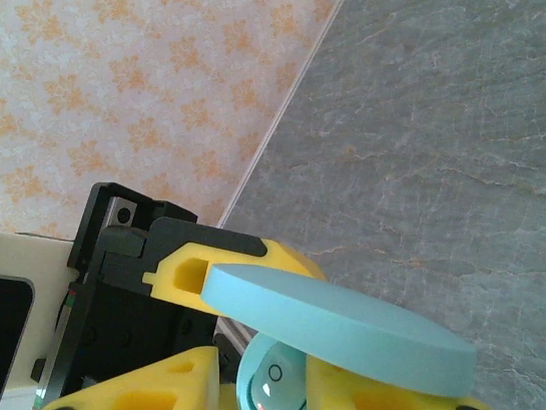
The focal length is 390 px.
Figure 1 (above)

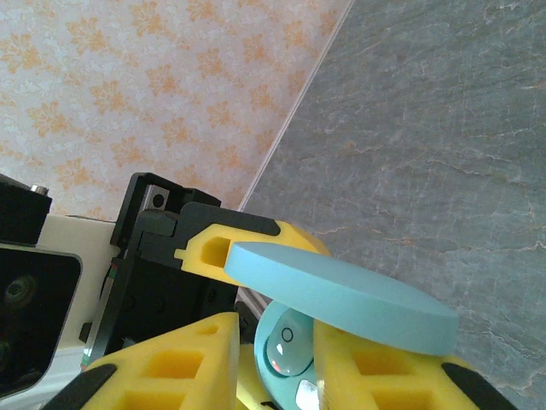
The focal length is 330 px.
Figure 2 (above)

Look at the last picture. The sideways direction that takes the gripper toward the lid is right.
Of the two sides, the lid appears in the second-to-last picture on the right.
